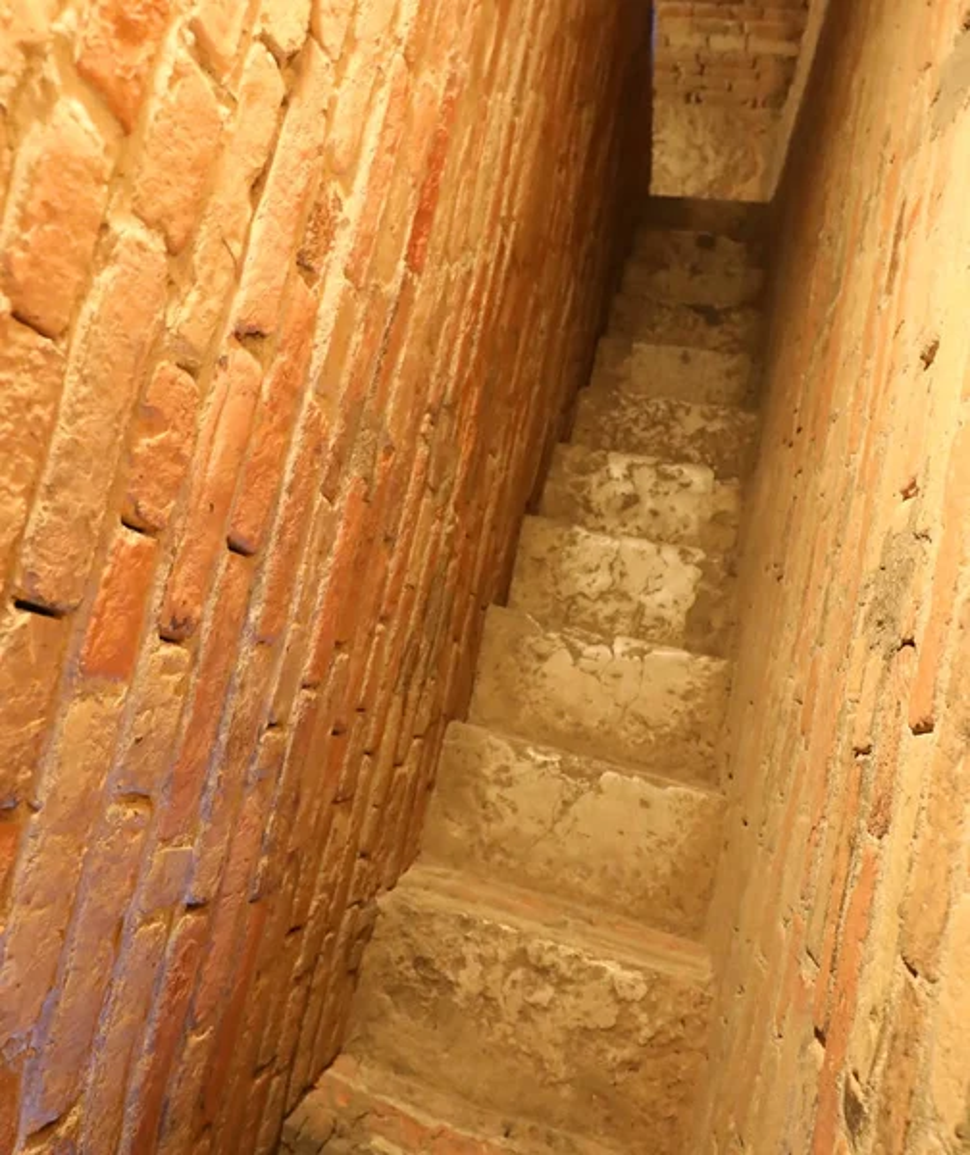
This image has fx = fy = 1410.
the stone step seen at (574, 830) → pixel (154, 464) length ... 1.1 meters
depth to pixel (116, 638) ... 1.4 meters
the stone step seen at (574, 830) distance from lens ... 2.3 meters
depth diff the step edge seen at (566, 913) - pixel (154, 464) ... 0.8 meters
depth at pixel (245, 401) ... 1.5 meters
pixel (316, 133) depth from viewpoint ... 1.6 meters
